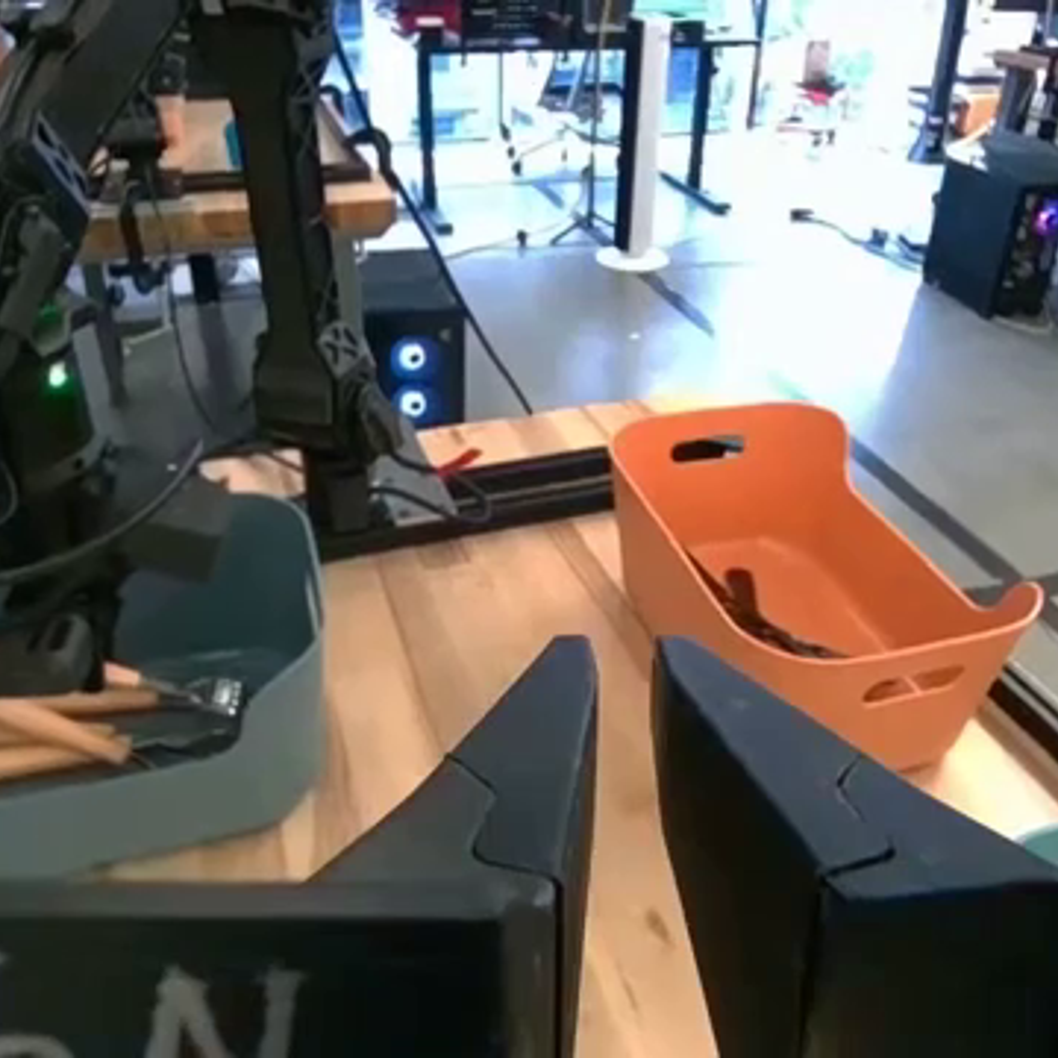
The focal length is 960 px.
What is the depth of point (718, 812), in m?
0.081
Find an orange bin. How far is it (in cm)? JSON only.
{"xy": [736, 498], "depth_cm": 73.8}
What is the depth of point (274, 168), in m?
0.584
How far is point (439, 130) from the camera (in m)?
4.726
